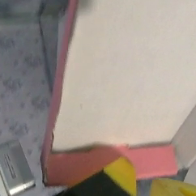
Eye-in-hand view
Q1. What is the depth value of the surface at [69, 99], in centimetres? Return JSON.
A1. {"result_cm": 23.4}

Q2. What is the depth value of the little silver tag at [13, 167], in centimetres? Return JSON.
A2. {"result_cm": 25.7}

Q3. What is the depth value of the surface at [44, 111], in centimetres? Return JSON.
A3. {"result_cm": 80.3}

